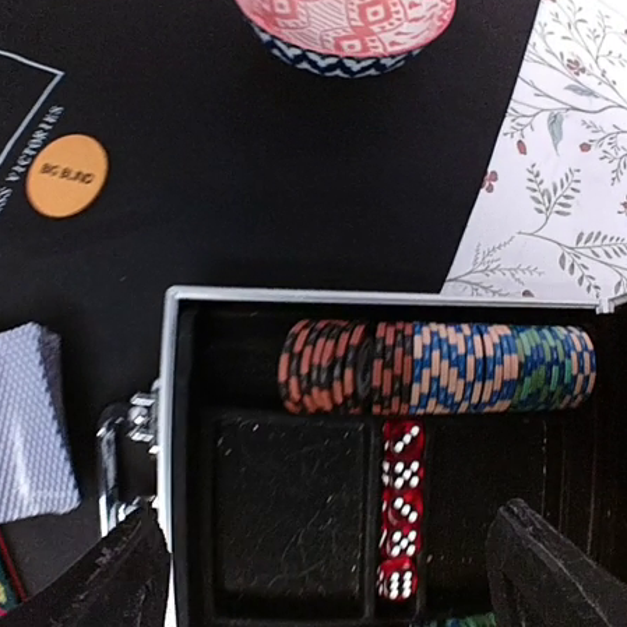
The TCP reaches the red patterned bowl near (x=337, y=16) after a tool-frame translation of 1 centimeter to the right, 13 centimeters up and 24 centimeters forward.
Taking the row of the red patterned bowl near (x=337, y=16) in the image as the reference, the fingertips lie below it.
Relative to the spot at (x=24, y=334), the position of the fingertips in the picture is lower.
